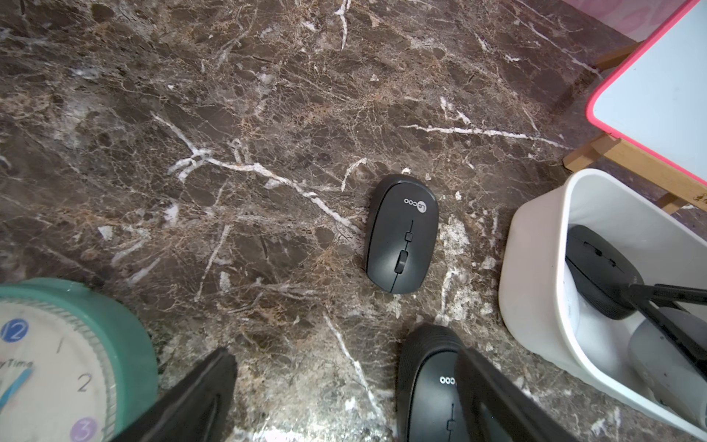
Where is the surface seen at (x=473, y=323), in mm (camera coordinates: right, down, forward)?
(116, 88, 224)

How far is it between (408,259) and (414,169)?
0.10 m

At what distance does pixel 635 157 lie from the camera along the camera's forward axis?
257 mm

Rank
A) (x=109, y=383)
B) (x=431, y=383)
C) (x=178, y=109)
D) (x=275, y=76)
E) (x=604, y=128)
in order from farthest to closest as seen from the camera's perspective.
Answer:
(x=604, y=128) > (x=275, y=76) > (x=178, y=109) > (x=431, y=383) > (x=109, y=383)

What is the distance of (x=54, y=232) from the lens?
159mm

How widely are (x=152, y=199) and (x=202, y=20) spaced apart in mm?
163

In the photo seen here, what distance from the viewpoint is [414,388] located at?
0.563 ft

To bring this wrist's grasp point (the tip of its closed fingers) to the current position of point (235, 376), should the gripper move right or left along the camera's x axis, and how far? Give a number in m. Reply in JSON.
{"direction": "left", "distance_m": 0.043}

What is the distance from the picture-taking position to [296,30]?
25.1 centimetres

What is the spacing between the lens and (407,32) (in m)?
0.29

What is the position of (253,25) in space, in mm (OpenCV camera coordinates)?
(-88, -176, 238)

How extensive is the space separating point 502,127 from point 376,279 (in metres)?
0.24

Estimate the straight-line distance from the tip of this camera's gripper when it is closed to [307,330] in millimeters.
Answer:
99

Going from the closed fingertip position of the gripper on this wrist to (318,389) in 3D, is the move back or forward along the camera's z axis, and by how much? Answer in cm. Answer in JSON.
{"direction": "forward", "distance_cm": 8.3}

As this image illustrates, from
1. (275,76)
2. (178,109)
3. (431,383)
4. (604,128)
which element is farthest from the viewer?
(604,128)

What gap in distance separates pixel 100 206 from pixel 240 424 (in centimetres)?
16.7

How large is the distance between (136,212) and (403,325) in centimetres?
21.6

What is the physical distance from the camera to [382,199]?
201 millimetres

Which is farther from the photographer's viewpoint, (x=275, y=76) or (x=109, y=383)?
(x=275, y=76)

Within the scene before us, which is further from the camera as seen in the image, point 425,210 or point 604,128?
point 604,128

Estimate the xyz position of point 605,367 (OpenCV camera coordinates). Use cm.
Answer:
(24.4, 12.9, 23.1)

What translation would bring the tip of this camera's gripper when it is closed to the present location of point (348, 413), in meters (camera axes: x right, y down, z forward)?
(0.002, 0.081, 0.084)

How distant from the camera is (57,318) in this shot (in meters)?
0.12

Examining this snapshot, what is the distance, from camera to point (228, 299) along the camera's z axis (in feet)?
0.58

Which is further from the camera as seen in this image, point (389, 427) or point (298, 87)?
point (298, 87)

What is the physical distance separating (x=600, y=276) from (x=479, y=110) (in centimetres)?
20.0

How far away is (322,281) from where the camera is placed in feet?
0.65
